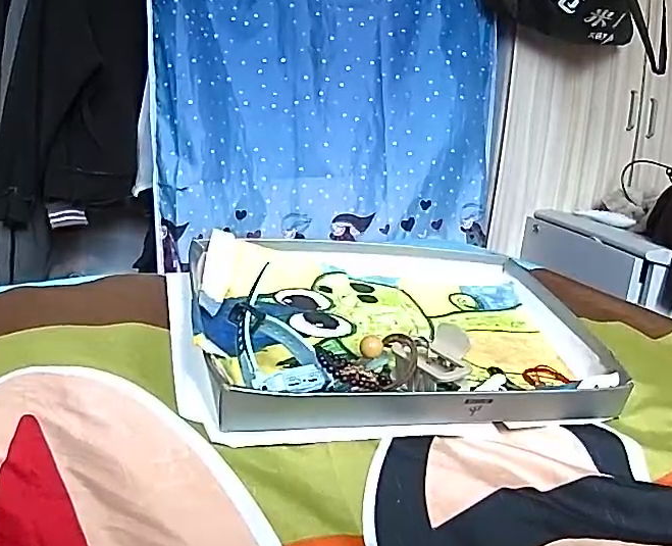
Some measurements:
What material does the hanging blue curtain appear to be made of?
The curtain appears to be made of fabric.
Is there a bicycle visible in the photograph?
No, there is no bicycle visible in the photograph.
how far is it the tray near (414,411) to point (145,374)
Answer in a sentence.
The Euclidean distance from the tray near (414,411) to point (145,374) measures 19.0 cm.
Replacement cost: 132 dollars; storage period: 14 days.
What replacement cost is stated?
132 dollars
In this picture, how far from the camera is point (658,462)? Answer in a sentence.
The range from the camera to point (658,462) is 44.8 cm.
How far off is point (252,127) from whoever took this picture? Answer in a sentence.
Point (252,127) lies at roughly 114.1 cm from the camera.
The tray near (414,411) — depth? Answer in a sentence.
The tray near (414,411) appears at a camera distance of 42.4 cm.
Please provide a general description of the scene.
A shallow, open box holding a colourful drawing and an assortment of small items rests on a brightly patterned cloth. Behind it hangs a blue curtain with white dots, with dark clothing on the left and pale cupboard doors on the right.
